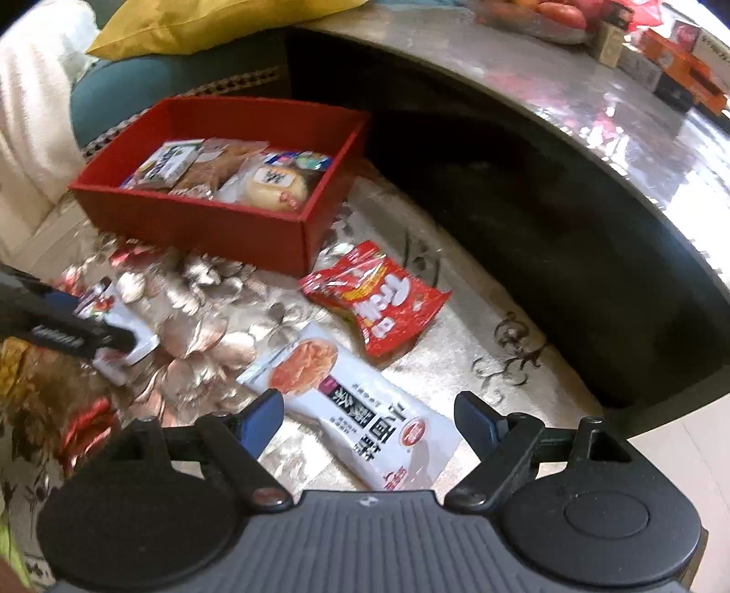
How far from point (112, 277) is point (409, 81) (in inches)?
12.92

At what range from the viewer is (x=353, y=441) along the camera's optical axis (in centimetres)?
18.9

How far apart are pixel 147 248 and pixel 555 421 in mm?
399

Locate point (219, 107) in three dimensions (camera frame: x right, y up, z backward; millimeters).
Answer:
(-181, 256, -329)

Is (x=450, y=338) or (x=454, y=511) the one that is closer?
(x=454, y=511)

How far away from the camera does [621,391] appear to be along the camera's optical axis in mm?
209

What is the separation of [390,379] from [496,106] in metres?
0.202

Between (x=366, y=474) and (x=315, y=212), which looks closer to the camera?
(x=366, y=474)

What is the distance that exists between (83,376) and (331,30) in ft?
1.315

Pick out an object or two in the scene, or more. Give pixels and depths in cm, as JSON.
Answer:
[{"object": "shiny flowered tablecloth", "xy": [205, 319], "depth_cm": 25.0}, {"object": "dark rounded table", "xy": [570, 150], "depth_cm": 15.2}, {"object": "long white packet", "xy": [355, 411], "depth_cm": 19.9}, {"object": "red box", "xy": [214, 223], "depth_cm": 24.2}, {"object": "red packet", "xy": [379, 301], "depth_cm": 25.0}]

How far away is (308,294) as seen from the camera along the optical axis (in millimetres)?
263

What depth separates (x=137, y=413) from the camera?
0.677 feet

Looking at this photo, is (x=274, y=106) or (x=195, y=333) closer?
(x=195, y=333)

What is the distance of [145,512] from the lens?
0.043 metres

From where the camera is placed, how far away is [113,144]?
27.1cm

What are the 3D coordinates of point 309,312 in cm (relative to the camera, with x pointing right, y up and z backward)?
(-4.6, 0.3, -26.3)

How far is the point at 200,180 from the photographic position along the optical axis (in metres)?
0.283

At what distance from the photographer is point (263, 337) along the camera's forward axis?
0.248 m
